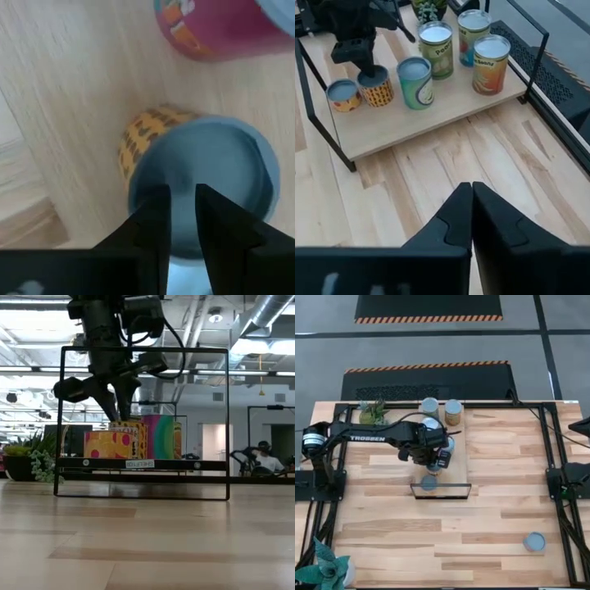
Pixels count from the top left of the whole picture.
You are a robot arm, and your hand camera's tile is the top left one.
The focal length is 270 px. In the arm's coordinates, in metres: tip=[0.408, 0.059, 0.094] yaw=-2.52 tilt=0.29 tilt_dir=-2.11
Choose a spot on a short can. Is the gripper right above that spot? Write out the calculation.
Short can: pixel (221, 156)
Going straight down, the gripper lands at: (178, 191)
Offset right in the image ~ 0.020 m
Offset up in the image ~ 0.014 m
Image right, in the arm's axes = (cos(yaw), sin(yaw)) = (cos(-2.52), sin(-2.52)) = (-0.813, -0.582)
Image up, in the arm's axes = (-sin(yaw), cos(yaw)) = (0.582, -0.813)
Move = offset right * image right + offset up * image up = 0.020 * (-0.813, -0.582) + 0.014 * (0.582, -0.813) = (-0.008, -0.023) m
Target = tip + move = (0.408, 0.059) + (-0.008, -0.023) = (0.400, 0.036) m
Distance to move = sqrt((-0.008)**2 + (-0.023)**2) = 0.024 m
Lined up (within 0.02 m)? 0.024 >= 0.02, so no
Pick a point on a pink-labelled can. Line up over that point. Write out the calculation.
Pink-labelled can: pixel (237, 29)
Going straight down, the gripper lands at: (178, 191)
Offset right in the image ~ 0.013 m
Offset up in the image ~ 0.062 m
Image right, in the arm's axes = (cos(yaw), sin(yaw)) = (cos(-2.52), sin(-2.52)) = (-0.813, -0.582)
Image up, in the arm's axes = (-sin(yaw), cos(yaw)) = (0.582, -0.813)
Move = offset right * image right + offset up * image up = 0.013 * (-0.813, -0.582) + 0.062 * (0.582, -0.813) = (0.026, -0.058) m
Target = tip + move = (0.408, 0.059) + (0.026, -0.058) = (0.434, 0.001) m
Distance to move = sqrt(0.026**2 + (-0.058)**2) = 0.064 m
Lined up before the move (within 0.02 m)? 0.064 >= 0.02, so no
